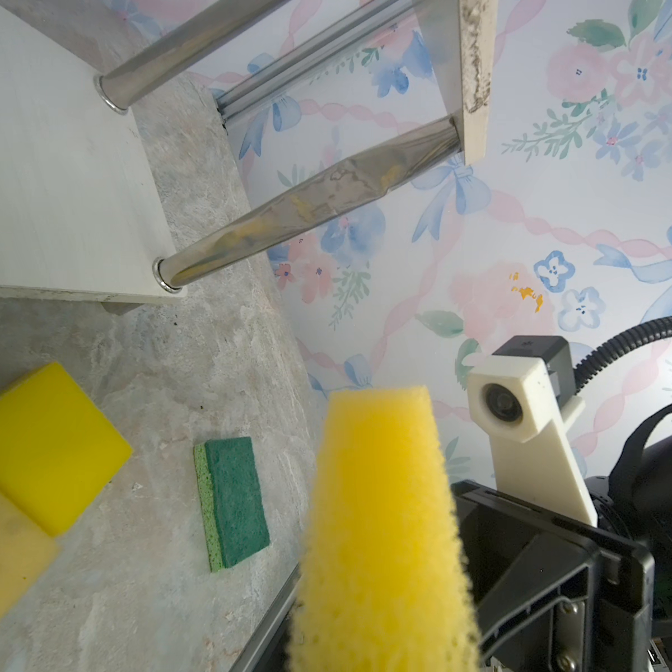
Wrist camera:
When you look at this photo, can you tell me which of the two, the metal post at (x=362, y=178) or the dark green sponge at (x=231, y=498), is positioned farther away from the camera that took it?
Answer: That's the dark green sponge.
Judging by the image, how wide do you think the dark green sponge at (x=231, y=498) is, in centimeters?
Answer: Probably around 6.6 centimetres.
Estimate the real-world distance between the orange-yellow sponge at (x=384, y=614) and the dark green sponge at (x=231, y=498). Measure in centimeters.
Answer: Best guess: 36.9 centimetres.
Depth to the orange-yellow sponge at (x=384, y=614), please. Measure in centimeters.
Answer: Roughly 6.7 centimetres from the viewpoint.
